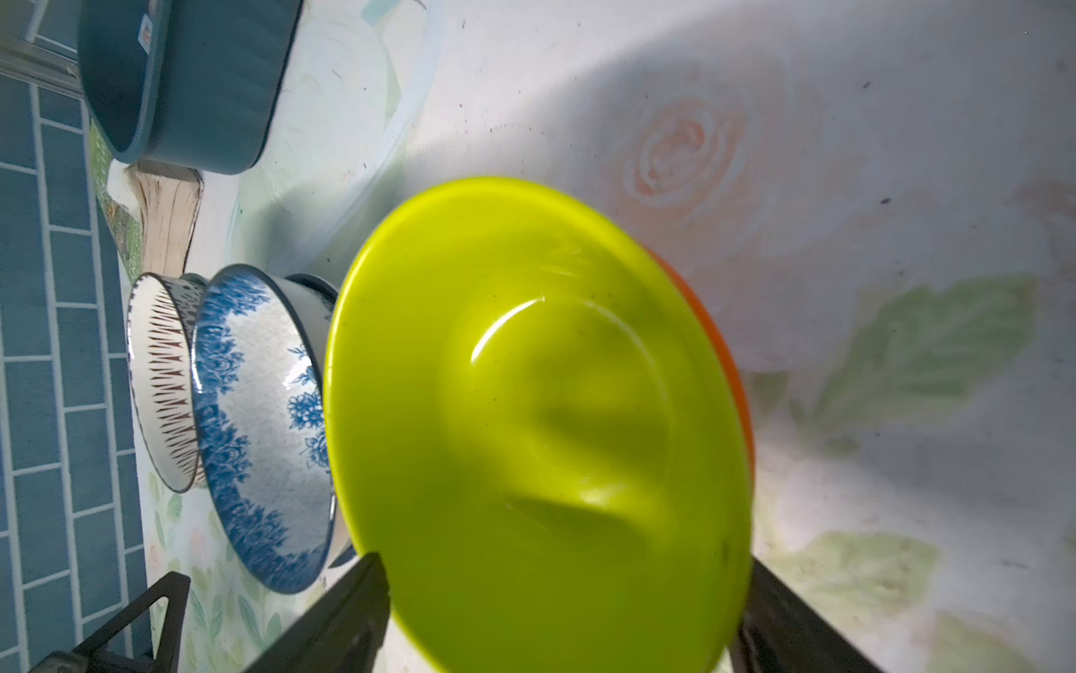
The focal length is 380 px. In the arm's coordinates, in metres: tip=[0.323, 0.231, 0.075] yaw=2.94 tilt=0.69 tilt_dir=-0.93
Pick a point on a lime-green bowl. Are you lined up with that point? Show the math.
Lime-green bowl: pixel (502, 410)
Going straight down, the gripper lands at: (631, 481)
Offset right in the image ≈ -0.031 m
Offset up in the image ≈ 0.029 m
Image right, in the arm's axes = (cos(yaw), sin(yaw)) = (cos(2.94), sin(2.94)) = (-0.980, 0.200)
Image up, in the arm's axes = (-sin(yaw), cos(yaw)) = (-0.200, -0.980)
Move = offset right × image right + offset up × image up = -0.031 × (-0.980, 0.200) + 0.029 × (-0.200, -0.980) = (0.025, -0.035) m
Target = tip + move = (0.323, 0.231) + (0.025, -0.035) = (0.348, 0.196) m
Length of the move = √(0.025² + (-0.035)²) = 0.043 m
Lined up (within 0.02 m)? 0.043 ≥ 0.02, so no
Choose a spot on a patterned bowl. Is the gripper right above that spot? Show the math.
Patterned bowl: pixel (170, 372)
Going straight down, the gripper lands at: (631, 481)
Offset right in the image ≈ -0.291 m
Offset up in the image ≈ 0.030 m
Image right, in the arm's axes = (cos(yaw), sin(yaw)) = (cos(2.94), sin(2.94)) = (-0.980, 0.200)
Image up, in the arm's axes = (-sin(yaw), cos(yaw)) = (-0.200, -0.980)
Move = offset right × image right + offset up × image up = -0.291 × (-0.980, 0.200) + 0.030 × (-0.200, -0.980) = (0.279, -0.088) m
Target = tip + move = (0.323, 0.231) + (0.279, -0.088) = (0.602, 0.143) m
Length of the move = √(0.279² + (-0.088)²) = 0.293 m
Lined up (within 0.02 m)? 0.293 ≥ 0.02, so no
